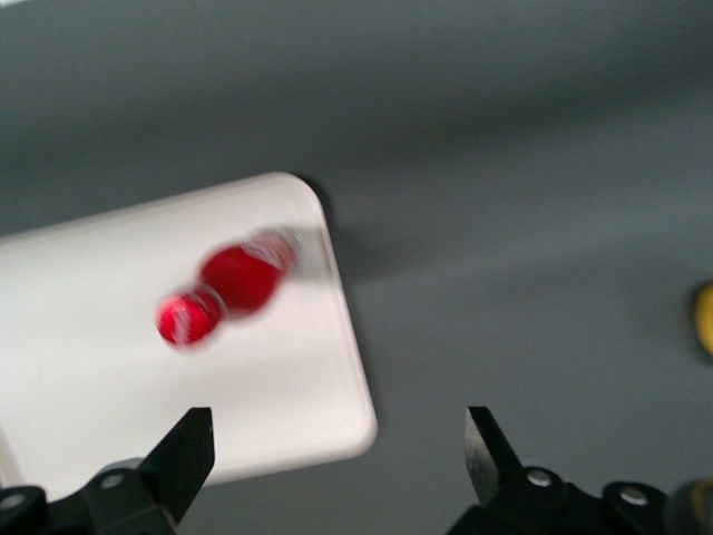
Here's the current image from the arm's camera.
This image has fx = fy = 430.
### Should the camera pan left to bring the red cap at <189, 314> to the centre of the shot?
Yes

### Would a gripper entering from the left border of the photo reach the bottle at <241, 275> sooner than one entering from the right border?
Yes

